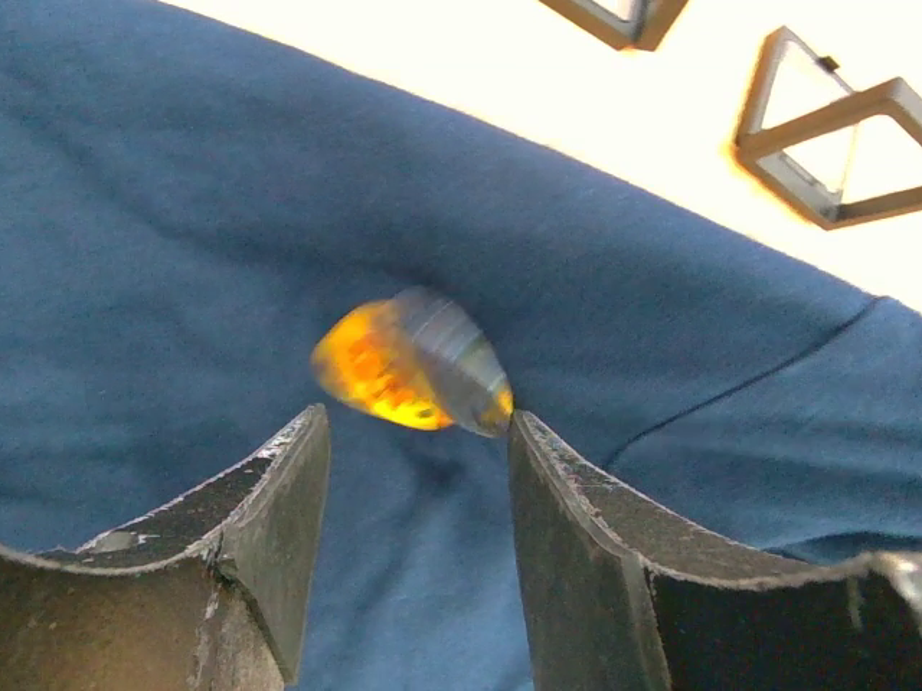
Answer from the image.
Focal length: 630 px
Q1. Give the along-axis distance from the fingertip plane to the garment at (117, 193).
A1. 6.2 centimeters.

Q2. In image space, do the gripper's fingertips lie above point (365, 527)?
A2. Yes.

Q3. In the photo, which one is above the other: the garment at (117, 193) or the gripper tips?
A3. The garment at (117, 193).

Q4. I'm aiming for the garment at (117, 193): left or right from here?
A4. Left.

